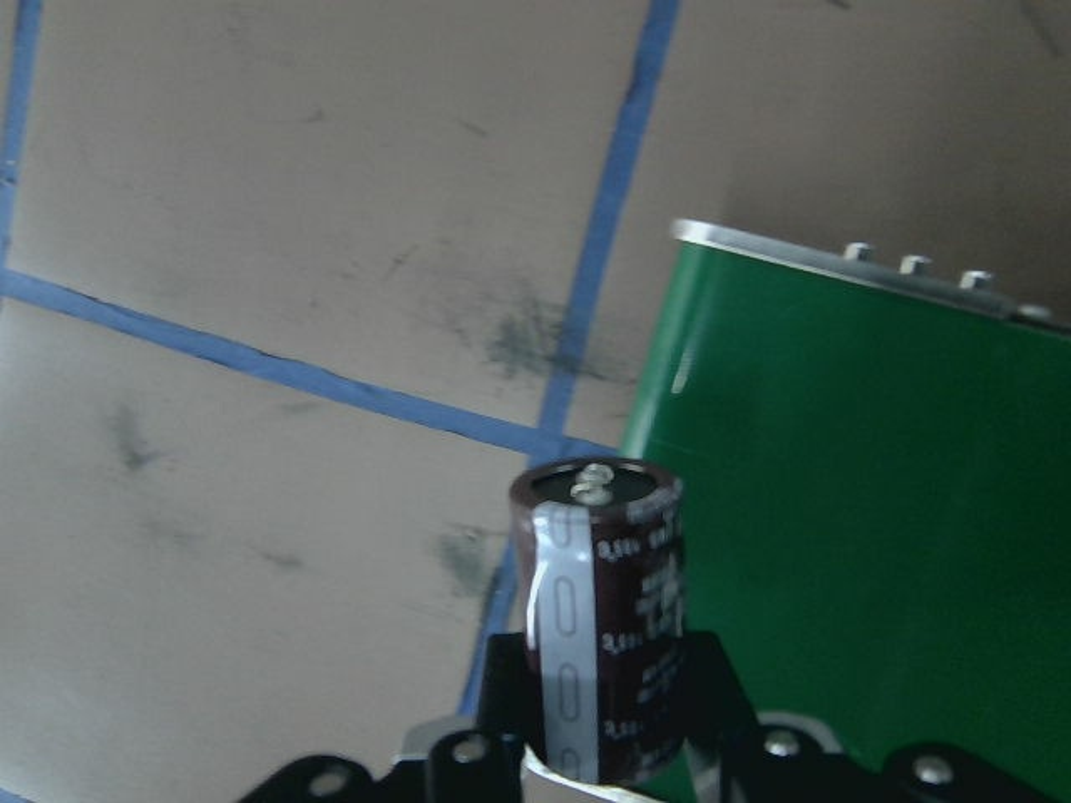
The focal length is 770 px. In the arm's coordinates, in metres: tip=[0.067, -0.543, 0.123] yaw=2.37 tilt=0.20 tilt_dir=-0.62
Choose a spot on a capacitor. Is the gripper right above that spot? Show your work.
Capacitor: at (596, 522)
Spot straight below the gripper: (600, 682)
Gap right in the image ≈ 0.003 m
Gap up in the image ≈ 0.045 m
Image right, in the arm's axes = (cos(yaw), sin(yaw)) = (cos(2.37), sin(2.37)) = (-0.717, 0.697)
Image up, in the arm's axes = (-sin(yaw), cos(yaw)) = (-0.697, -0.717)
Move = gap right × image right + gap up × image up = 0.003 × (-0.717, 0.697) + 0.045 × (-0.697, -0.717) = (-0.034, -0.030) m
Goal = tip + move = (0.067, -0.543) + (-0.034, -0.030) = (0.033, -0.573) m
Length of the move = √((-0.034)² + (-0.030)²) = 0.045 m
Lined up (within 0.02 m)? 0.045 ≥ 0.02, so no
